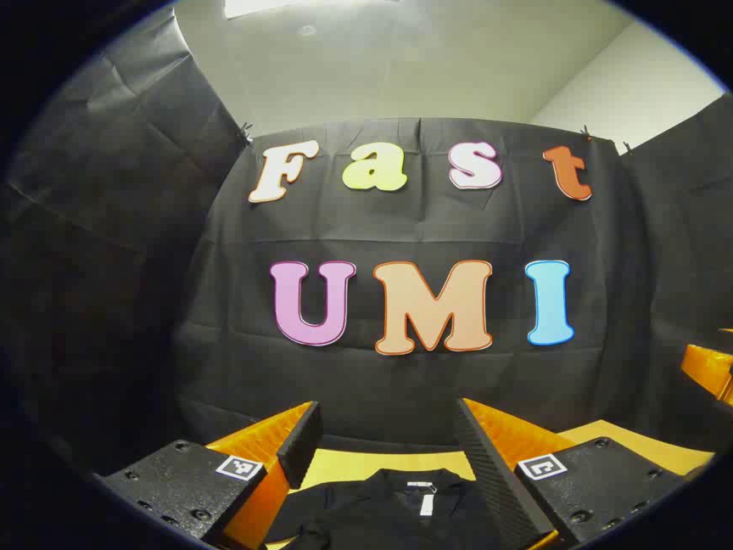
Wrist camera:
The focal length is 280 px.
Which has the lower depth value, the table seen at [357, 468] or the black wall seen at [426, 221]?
It looks like the table is nearer.
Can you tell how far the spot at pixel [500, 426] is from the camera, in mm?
The spot at pixel [500, 426] sits about 98 mm away.
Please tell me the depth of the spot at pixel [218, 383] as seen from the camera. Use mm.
Somewhere near 772 mm.
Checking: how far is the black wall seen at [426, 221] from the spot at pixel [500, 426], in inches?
Around 29.5 in.
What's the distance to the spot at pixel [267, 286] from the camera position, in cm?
It's 84.8 cm away.
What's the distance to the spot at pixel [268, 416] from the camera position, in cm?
That's 72.3 cm.
